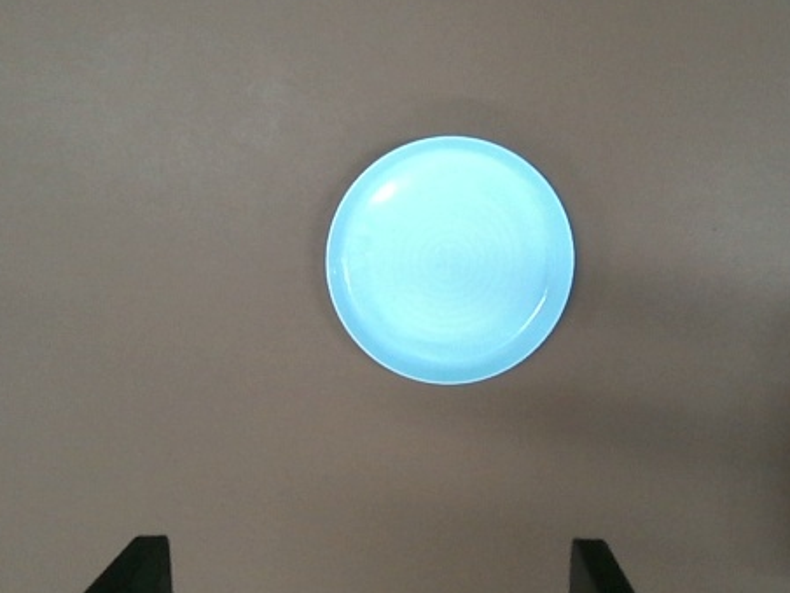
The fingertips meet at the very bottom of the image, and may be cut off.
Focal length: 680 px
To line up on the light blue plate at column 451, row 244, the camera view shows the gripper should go up.
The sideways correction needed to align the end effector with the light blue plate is 39 mm to the right.
